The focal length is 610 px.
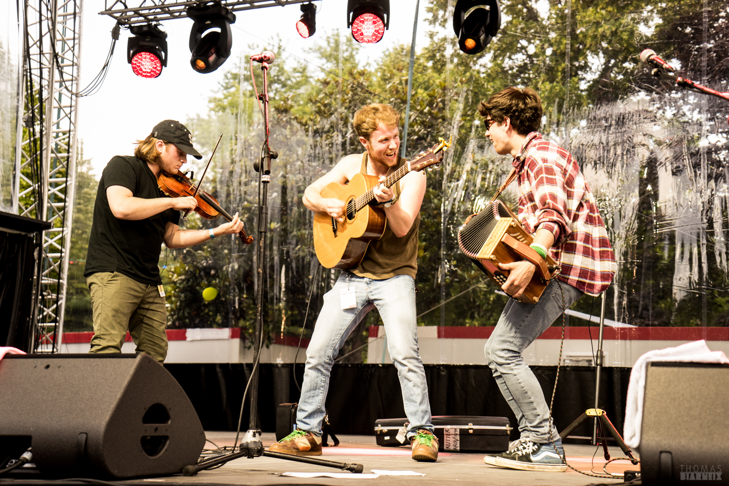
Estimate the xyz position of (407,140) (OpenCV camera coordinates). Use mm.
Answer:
(496, -1173, 7012)

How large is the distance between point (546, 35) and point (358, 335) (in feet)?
12.6

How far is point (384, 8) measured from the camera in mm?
5918

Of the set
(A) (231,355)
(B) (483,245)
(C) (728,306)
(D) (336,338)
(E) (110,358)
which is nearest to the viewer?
(E) (110,358)

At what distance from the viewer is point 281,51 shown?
7.57m

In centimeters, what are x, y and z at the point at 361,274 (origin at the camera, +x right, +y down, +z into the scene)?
(-2, 18, 339)

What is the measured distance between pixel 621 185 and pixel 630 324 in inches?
53.6

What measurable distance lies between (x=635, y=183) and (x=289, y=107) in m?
3.91

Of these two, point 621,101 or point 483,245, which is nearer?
point 483,245

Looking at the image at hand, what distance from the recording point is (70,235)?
7070 millimetres

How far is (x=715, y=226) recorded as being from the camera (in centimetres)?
578

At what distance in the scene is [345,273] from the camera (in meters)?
3.50

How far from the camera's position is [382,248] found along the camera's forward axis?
342cm

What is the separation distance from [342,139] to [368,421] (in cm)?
318

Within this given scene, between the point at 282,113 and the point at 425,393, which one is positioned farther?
the point at 282,113

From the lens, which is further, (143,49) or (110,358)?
(143,49)

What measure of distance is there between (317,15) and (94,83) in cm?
284

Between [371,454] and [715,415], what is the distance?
249 centimetres

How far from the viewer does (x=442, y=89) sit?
6965mm

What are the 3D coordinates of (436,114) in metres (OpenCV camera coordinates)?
(0.81, -1.45, 6.95)

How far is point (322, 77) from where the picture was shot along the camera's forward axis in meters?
7.31

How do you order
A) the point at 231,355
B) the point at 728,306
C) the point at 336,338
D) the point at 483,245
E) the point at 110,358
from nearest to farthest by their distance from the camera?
1. the point at 110,358
2. the point at 483,245
3. the point at 336,338
4. the point at 728,306
5. the point at 231,355

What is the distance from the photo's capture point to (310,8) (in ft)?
21.3
